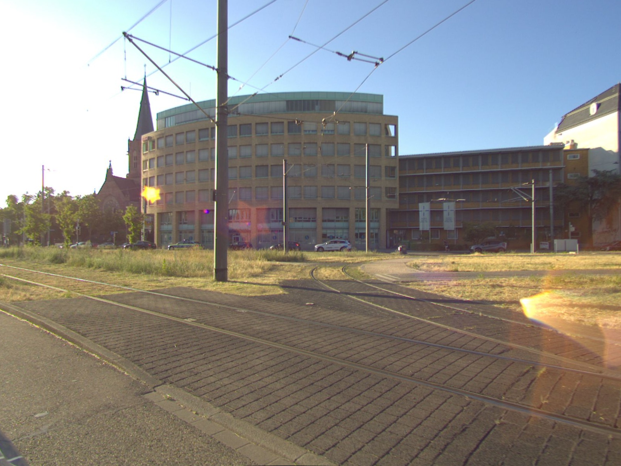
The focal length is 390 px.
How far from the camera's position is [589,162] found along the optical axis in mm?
64259

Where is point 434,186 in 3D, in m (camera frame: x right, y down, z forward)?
(21.89, -8.02, 70.08)

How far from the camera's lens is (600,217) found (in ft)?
186

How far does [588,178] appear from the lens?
57.7 m

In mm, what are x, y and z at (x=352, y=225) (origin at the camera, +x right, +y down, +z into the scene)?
(6864, -1158, 64563)

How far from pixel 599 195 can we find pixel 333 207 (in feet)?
122

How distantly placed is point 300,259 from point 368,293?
629 inches

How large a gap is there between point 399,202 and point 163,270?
60672 mm

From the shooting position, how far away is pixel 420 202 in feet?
232

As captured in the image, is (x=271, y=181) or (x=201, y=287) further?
(x=271, y=181)

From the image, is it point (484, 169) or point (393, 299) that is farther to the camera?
point (484, 169)

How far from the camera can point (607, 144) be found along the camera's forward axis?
60835mm

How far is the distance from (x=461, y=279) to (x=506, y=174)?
61410 millimetres

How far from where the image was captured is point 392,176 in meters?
72.2

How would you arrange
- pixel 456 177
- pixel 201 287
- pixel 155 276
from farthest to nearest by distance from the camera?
pixel 456 177 > pixel 155 276 > pixel 201 287

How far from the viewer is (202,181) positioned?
6720cm

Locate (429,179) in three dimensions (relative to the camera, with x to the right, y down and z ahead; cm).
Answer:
(2107, -934, 7029)

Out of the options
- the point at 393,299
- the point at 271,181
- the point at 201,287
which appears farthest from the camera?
the point at 271,181

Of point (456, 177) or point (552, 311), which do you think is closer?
point (552, 311)

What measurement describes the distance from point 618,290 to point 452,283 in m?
4.12

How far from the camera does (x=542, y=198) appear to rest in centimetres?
6961

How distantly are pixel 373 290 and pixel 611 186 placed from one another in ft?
196

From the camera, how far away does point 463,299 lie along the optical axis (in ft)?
30.2
